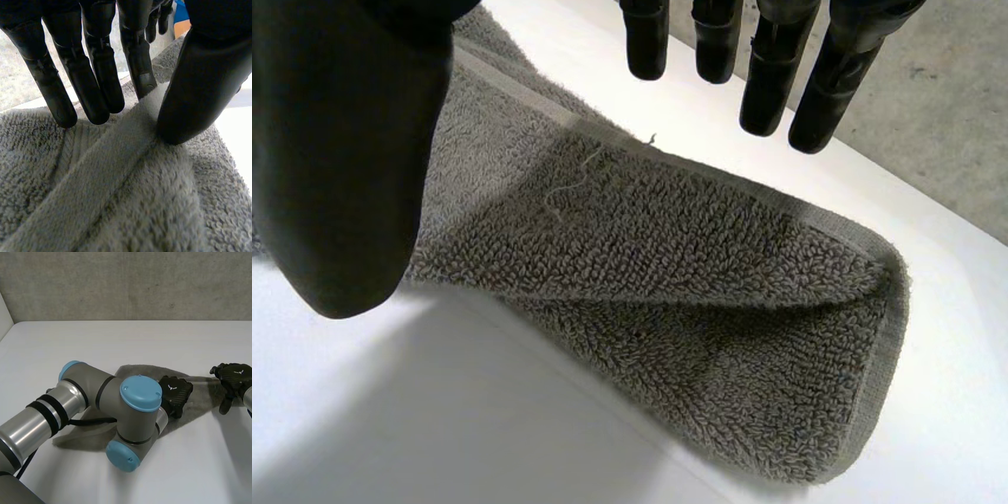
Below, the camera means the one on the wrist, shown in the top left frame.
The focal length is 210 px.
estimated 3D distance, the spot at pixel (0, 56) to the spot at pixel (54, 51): 162mm
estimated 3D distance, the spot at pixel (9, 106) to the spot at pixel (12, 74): 92mm
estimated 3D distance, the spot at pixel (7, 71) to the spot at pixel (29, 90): 75mm
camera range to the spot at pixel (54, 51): 666mm
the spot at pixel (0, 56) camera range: 557mm
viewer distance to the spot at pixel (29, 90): 620mm
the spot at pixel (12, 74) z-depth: 583mm
